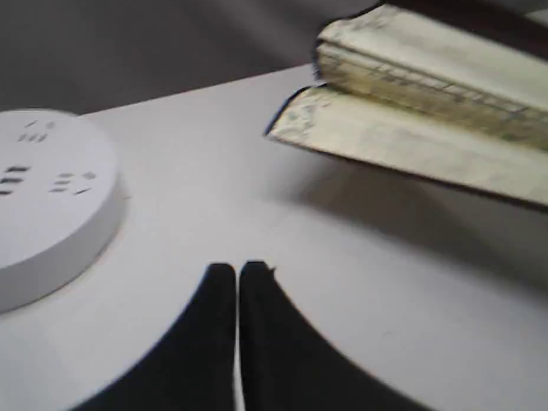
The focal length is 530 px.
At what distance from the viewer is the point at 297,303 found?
285 millimetres

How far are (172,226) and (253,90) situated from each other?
161 millimetres

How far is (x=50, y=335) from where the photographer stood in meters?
0.270

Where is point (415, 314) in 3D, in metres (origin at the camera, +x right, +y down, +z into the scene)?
(0.073, 0.057, 0.290)

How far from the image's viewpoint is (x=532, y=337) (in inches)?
11.29

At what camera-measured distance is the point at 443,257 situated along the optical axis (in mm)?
316

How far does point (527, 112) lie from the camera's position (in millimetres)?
262

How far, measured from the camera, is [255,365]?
0.263ft

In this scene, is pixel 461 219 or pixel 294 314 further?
pixel 461 219

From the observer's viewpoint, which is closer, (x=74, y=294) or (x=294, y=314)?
(x=294, y=314)

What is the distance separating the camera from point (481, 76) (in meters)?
0.276

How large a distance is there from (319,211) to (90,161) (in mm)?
144

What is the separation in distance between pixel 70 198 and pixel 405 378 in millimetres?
199

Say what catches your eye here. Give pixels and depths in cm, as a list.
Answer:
- fan (447, 109): 28.0 cm

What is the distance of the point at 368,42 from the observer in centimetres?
29.1

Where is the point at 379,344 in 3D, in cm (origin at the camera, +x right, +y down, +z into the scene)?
(5.3, 6.9, 27.7)

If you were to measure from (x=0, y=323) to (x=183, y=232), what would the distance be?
110 millimetres
